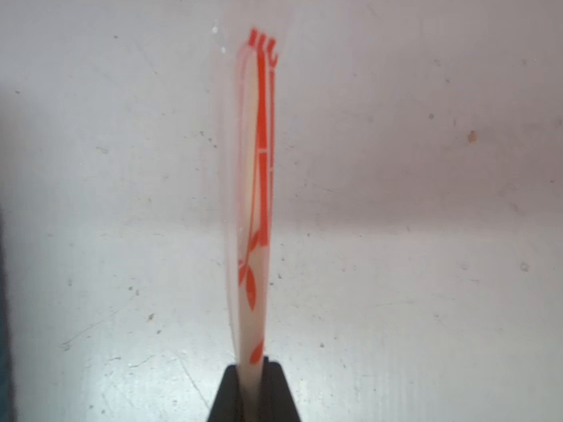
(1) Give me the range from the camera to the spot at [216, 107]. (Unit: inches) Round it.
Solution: 8
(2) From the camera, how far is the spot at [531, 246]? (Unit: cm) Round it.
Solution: 21
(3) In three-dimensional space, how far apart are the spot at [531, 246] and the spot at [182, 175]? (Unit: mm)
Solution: 210
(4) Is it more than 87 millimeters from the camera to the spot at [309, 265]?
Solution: Yes
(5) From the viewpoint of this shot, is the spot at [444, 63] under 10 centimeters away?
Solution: No
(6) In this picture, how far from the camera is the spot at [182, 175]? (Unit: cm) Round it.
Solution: 20
